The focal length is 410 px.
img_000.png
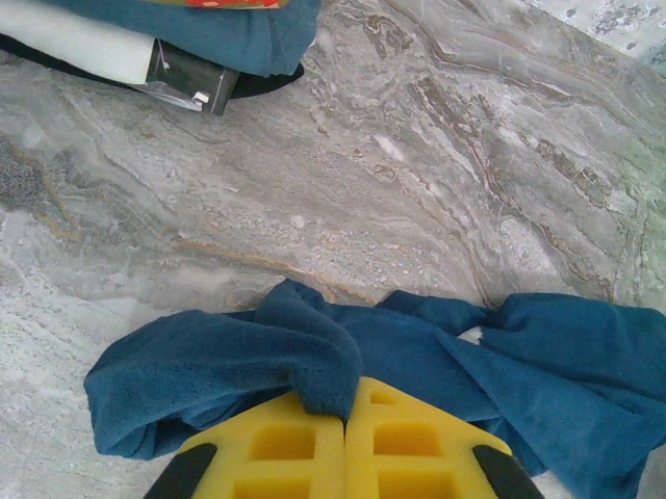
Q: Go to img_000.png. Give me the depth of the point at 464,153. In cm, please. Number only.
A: 39.6
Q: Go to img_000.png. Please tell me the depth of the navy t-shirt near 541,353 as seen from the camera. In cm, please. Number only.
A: 33.6
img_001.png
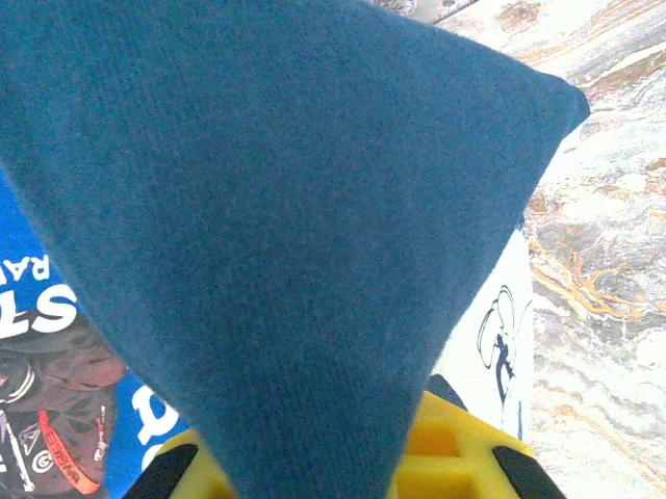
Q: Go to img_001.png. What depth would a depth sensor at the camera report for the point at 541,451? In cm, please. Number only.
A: 27.5
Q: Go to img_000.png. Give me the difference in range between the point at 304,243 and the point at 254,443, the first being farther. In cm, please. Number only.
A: 24.1
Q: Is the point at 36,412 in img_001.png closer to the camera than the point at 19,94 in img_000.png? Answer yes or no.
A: Yes.
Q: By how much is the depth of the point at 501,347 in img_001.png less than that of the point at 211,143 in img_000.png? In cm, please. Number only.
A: 13.9
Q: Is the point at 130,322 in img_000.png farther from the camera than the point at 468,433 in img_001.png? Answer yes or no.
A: Yes.
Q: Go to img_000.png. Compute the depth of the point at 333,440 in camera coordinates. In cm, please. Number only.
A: 6.5
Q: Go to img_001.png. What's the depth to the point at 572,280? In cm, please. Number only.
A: 28.5
